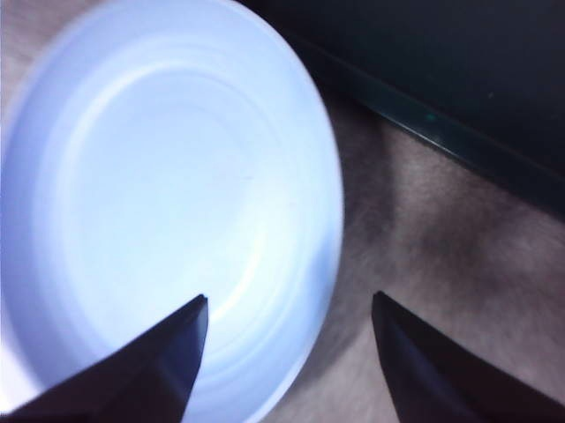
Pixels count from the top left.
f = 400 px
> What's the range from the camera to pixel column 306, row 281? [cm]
Somewhere near 15.8 cm.
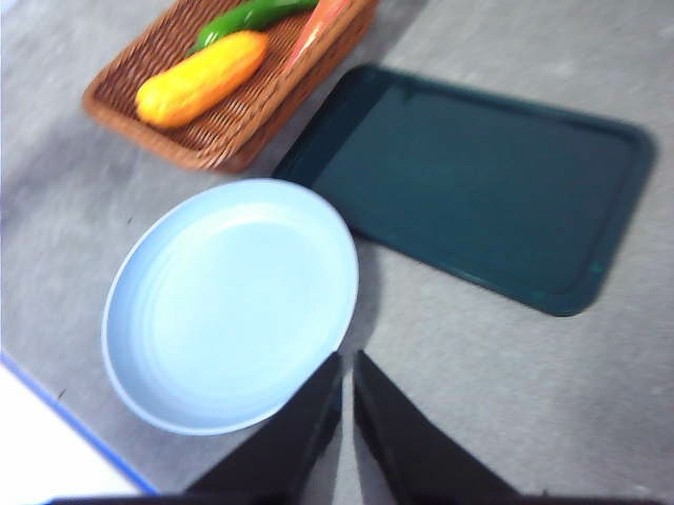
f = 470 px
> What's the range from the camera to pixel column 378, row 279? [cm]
Somewhere near 35.0 cm.
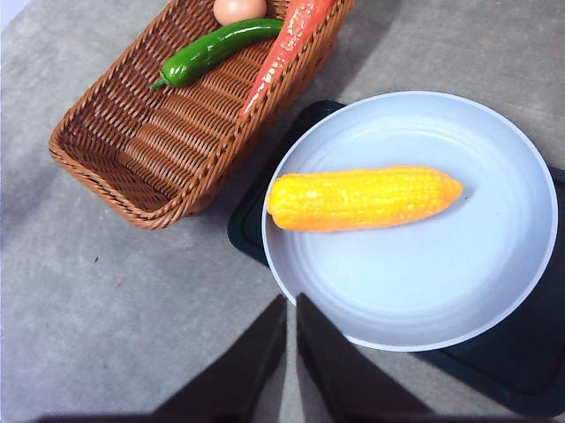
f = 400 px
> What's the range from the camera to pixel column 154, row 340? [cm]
Somewhere near 32.7 cm.
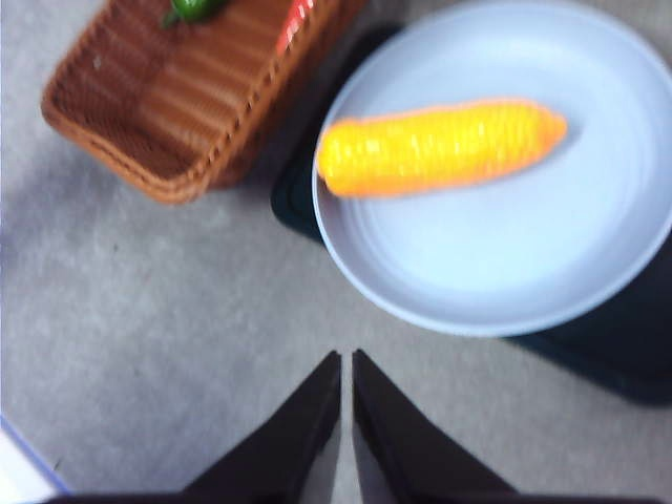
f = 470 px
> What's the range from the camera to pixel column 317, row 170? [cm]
Somewhere near 28.6 cm.
